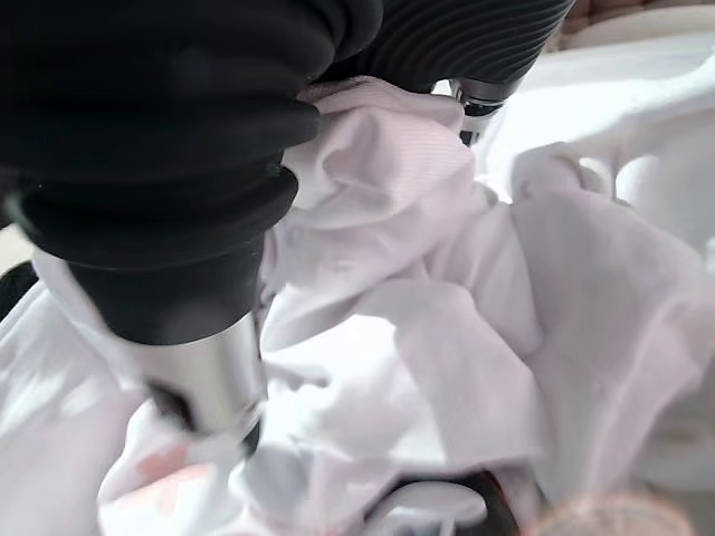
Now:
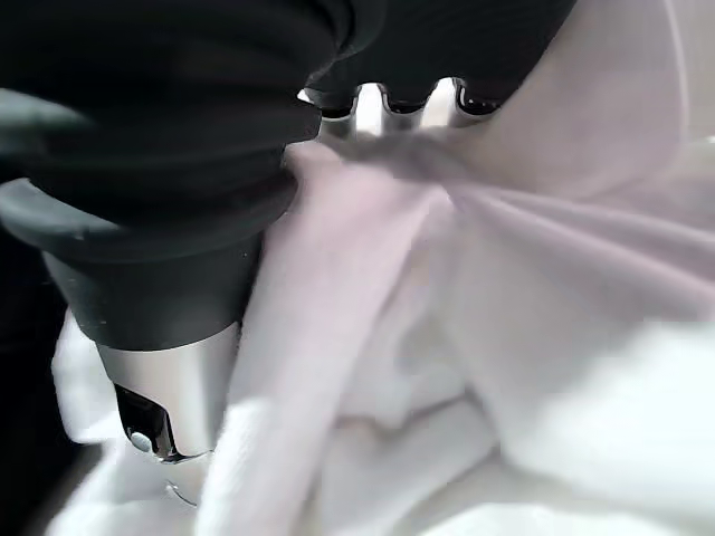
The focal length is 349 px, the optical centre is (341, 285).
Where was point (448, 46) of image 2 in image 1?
on the gripper
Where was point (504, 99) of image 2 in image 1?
on the gripper
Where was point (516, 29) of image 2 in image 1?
on the gripper
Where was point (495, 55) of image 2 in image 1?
on the gripper
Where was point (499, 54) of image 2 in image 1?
on the gripper
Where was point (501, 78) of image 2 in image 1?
on the gripper
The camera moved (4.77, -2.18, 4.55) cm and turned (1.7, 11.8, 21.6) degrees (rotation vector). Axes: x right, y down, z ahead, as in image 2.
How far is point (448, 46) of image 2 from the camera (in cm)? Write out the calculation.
Match in image 1: it moves with the camera, so can't triangulate
Estimated depth ≈ 7.4 cm
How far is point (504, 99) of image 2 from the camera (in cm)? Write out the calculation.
Match in image 1: it moves with the camera, so can't triangulate
Estimated depth ≈ 9.0 cm
